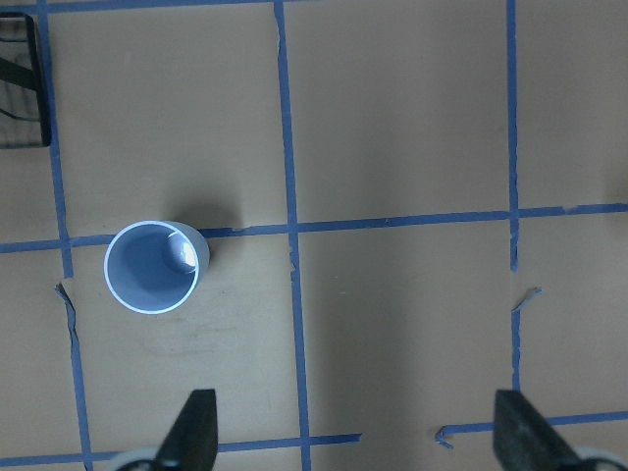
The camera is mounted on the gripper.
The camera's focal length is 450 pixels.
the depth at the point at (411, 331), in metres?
0.50 metres
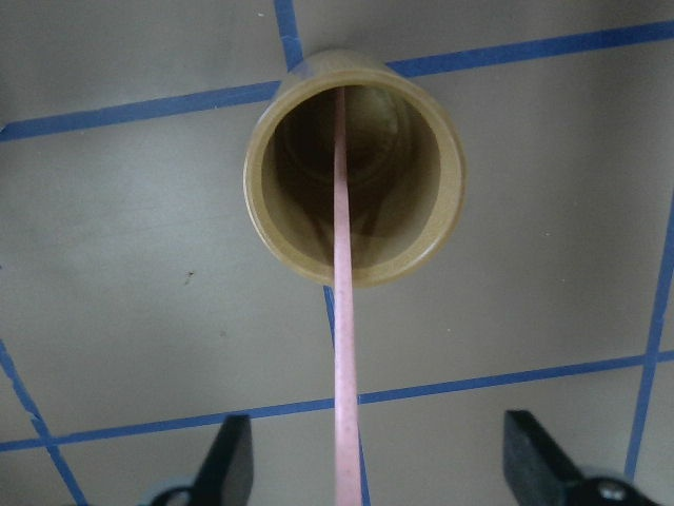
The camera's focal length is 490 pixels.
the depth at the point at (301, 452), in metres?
0.41 metres
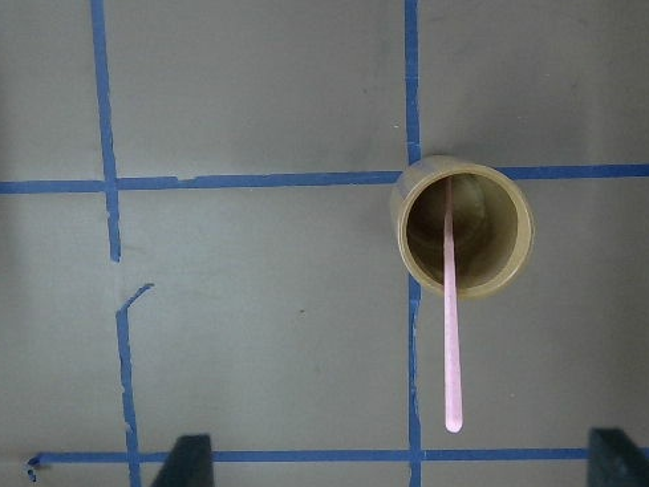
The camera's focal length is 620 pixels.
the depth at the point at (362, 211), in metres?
0.49 metres
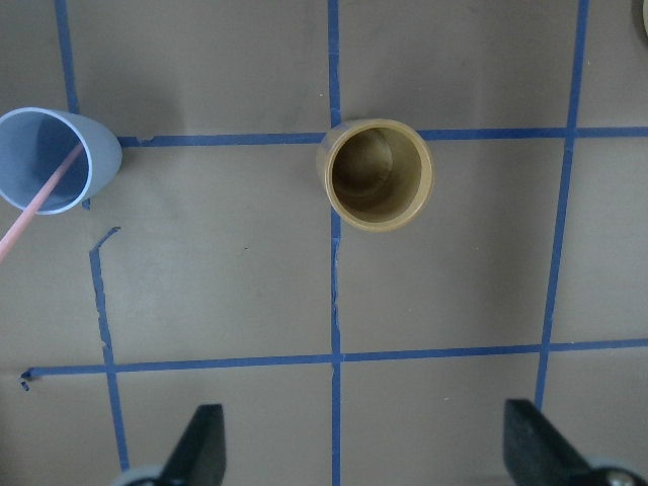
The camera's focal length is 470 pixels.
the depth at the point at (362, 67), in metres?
0.44 metres
